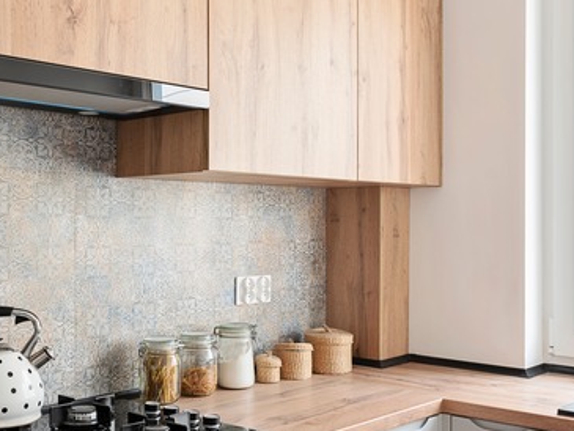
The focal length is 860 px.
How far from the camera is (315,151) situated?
2.44m

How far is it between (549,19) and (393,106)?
0.63 m

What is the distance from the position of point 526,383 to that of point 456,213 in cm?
61

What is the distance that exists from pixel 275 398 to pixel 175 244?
0.53 meters

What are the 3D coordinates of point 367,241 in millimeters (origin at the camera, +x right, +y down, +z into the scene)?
(275, 89, 3015)

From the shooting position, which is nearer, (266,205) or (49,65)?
(49,65)

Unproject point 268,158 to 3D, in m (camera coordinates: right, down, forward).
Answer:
(-0.05, -0.15, 2.27)

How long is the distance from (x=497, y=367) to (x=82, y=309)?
143cm

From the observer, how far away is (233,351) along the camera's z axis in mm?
2510

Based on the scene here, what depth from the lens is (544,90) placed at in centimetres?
294

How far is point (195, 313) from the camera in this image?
2.57 meters

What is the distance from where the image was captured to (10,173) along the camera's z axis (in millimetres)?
2050

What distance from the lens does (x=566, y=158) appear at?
2.91 meters

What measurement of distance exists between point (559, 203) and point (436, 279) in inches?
19.0

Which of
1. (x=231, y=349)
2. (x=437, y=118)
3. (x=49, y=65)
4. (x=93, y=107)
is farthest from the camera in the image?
(x=437, y=118)

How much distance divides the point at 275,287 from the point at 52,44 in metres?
1.37

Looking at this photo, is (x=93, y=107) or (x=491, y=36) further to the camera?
(x=491, y=36)

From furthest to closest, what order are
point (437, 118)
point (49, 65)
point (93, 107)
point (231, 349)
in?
1. point (437, 118)
2. point (231, 349)
3. point (93, 107)
4. point (49, 65)

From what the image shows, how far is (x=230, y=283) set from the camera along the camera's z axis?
106 inches

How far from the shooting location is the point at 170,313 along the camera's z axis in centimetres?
249

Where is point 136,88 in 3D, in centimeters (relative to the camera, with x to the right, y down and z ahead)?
(-34, -29, 191)

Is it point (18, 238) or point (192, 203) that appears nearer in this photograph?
point (18, 238)

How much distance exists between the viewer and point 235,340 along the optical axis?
2.51m
